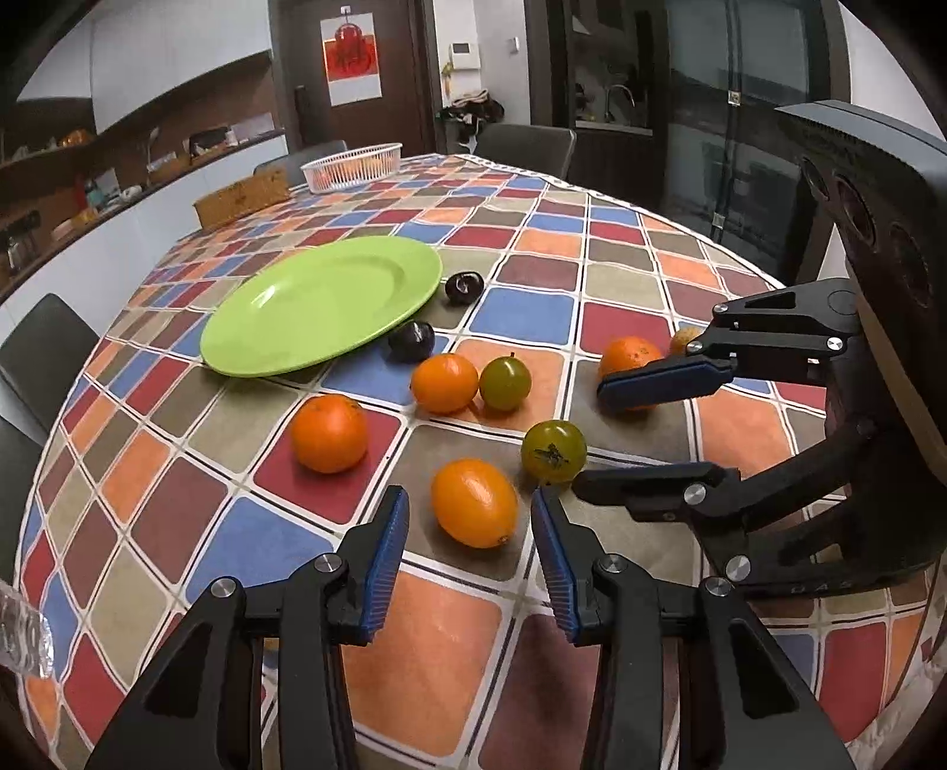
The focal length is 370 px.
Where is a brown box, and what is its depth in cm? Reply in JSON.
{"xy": [267, 188], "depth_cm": 68.3}
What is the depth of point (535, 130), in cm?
62.2
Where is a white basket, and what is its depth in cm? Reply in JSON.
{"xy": [366, 164], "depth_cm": 67.5}
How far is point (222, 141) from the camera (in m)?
1.20
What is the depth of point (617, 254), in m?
0.33
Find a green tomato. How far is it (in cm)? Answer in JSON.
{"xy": [554, 450], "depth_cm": 14.4}
